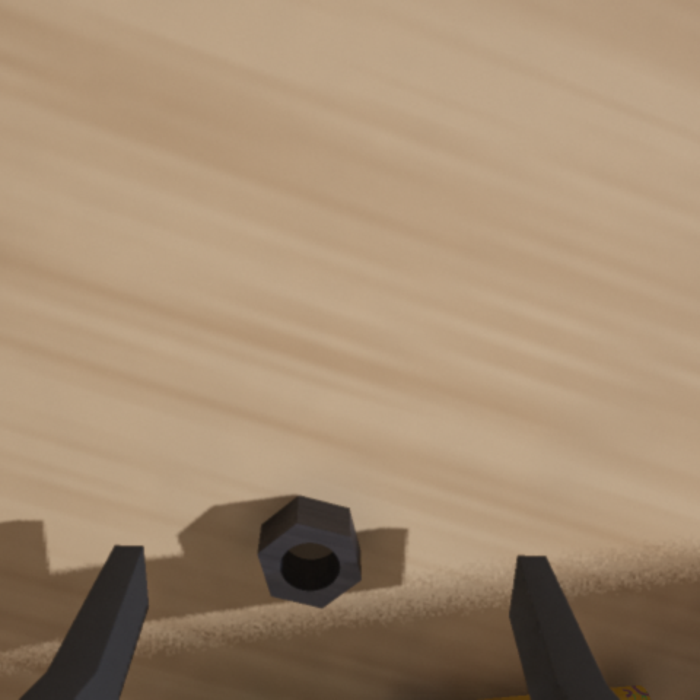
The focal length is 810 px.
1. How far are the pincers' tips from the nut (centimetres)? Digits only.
1.0
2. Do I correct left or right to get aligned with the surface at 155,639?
left
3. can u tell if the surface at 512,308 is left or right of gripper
right
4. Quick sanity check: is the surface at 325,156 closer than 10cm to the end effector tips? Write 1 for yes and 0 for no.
1
